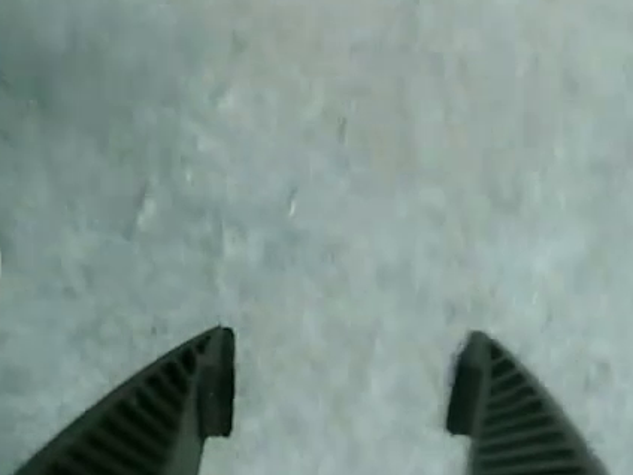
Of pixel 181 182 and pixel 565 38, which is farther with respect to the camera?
pixel 565 38

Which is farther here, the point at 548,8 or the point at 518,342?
the point at 548,8

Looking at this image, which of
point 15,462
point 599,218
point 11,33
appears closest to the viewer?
point 15,462

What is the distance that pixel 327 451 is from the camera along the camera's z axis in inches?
11.94

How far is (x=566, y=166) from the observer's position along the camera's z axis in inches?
13.80

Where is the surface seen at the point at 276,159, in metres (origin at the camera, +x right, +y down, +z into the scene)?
(-0.019, -0.038, 0.323)

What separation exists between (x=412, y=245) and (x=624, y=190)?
11.9 centimetres

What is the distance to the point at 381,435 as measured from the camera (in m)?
0.309

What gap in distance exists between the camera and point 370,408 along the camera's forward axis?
1.017 feet

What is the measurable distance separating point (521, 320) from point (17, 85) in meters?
0.264

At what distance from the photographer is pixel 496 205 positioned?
340 millimetres

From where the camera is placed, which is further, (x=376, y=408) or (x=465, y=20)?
(x=465, y=20)

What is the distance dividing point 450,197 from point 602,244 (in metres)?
0.082

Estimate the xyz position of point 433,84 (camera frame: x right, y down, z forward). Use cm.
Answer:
(6.0, -7.8, 34.5)

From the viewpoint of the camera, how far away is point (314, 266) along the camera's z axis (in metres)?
0.317

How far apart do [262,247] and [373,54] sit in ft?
0.380

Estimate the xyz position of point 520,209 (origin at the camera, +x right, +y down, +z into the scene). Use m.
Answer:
(0.102, -0.014, 0.342)

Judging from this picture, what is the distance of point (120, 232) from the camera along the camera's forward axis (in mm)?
304

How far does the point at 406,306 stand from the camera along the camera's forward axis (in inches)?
12.65

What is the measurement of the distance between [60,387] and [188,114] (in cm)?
13.7

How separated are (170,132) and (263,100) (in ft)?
0.156

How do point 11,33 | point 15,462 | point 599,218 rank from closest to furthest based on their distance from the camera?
point 15,462 → point 11,33 → point 599,218

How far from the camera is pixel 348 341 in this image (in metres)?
0.313
